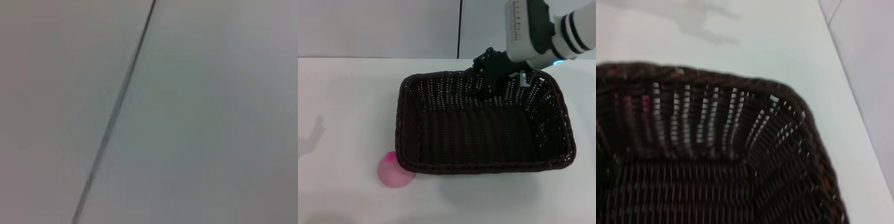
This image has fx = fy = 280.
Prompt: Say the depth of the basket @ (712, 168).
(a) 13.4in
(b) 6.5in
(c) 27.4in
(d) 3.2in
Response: (a) 13.4in

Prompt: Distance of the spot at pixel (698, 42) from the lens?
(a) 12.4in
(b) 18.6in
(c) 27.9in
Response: (b) 18.6in

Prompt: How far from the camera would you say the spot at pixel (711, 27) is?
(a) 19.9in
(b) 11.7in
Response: (a) 19.9in

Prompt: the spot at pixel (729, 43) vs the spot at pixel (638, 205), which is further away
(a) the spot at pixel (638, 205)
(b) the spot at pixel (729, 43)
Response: (b) the spot at pixel (729, 43)

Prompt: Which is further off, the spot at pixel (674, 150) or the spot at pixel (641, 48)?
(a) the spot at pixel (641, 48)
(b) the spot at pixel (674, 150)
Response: (a) the spot at pixel (641, 48)

